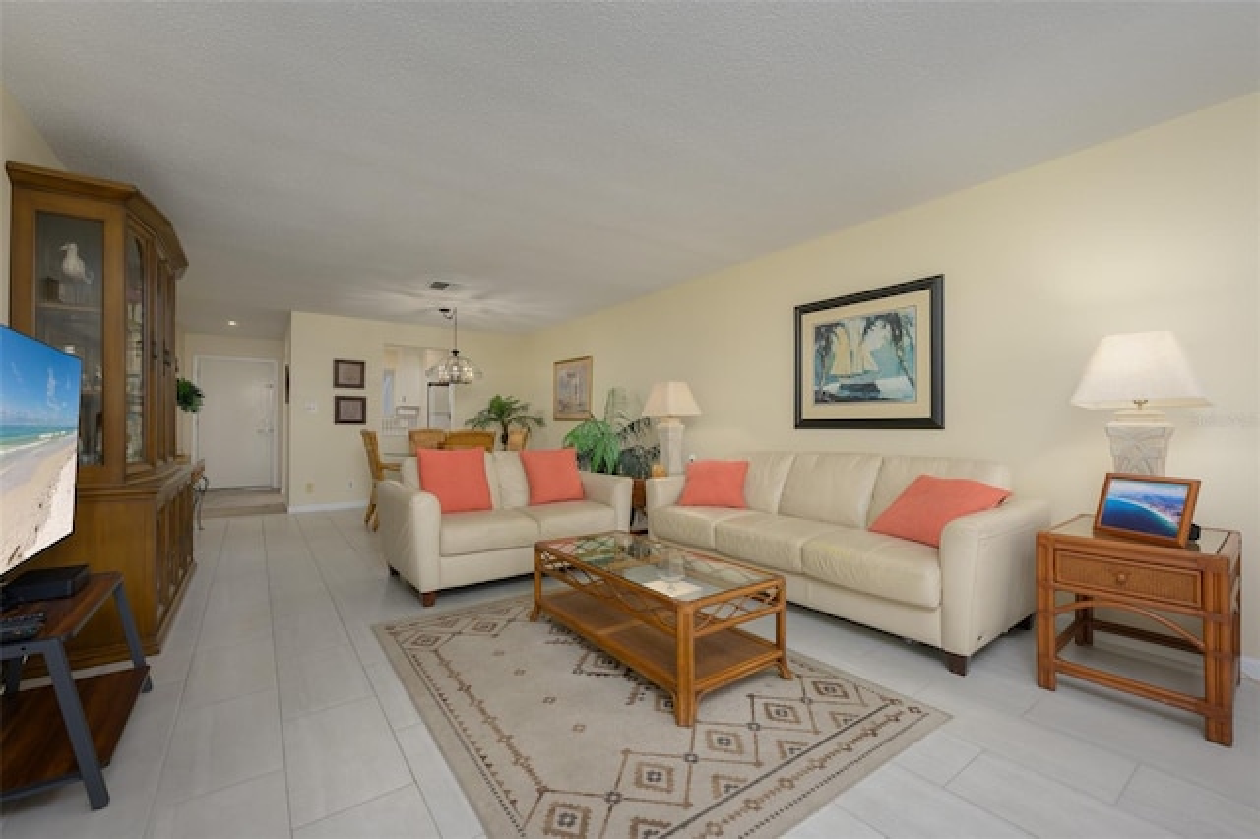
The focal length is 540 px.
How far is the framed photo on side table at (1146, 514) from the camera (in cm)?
200.8
